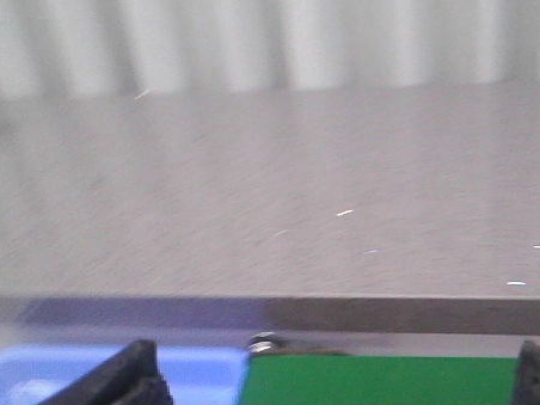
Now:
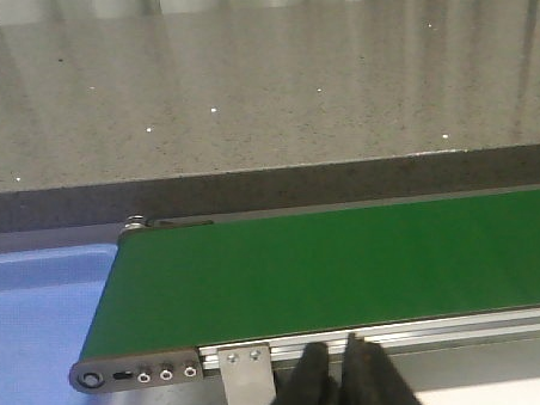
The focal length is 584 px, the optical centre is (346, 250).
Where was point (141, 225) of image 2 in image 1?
[268, 345]
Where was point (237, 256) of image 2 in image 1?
[365, 402]
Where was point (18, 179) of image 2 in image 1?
[157, 280]
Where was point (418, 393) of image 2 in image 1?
out of view
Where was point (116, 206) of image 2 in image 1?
[244, 318]
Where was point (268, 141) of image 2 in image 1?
[401, 260]
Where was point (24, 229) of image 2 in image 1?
[154, 332]
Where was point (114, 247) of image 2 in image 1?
[242, 359]
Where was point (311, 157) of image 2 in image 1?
[448, 286]
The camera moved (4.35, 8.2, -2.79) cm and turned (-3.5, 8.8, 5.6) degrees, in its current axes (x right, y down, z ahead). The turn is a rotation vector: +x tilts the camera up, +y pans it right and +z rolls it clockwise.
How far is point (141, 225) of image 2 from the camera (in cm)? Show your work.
In image 1: (268, 345)
Lens distortion: small
Corrected for the turn = (268, 345) rotated by (3.5, -8.8, -5.6) degrees = (184, 323)
Disparity in y = 323 - 225 = 98 px
Pixels from centre = 323 - 250 = 73 px
Depth = (focal length · move down - pixels from centre · move ahead) / disparity = (584 · 8.2 - 73 · (-2.79)) / 98 = (4788.8 - (-203.67)) / 98 = 4992.47 / 98 = 50.9 cm
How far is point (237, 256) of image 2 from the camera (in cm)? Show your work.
In image 1: (365, 402)
Lens distortion: small
Corrected for the turn = (365, 402) rotated by (3.5, -8.8, -5.6) degrees = (288, 367)
Disparity in y = 367 - 256 = 111 px
Pixels from centre = 367 - 250 = 117 px
Depth = (focal length · move down - pixels from centre · move ahead) / disparity = (584 · 8.2 - 117 · (-2.79)) / 111 = (4788.8 - (-326.43)) / 111 = 5115.23 / 111 = 46.1 cm
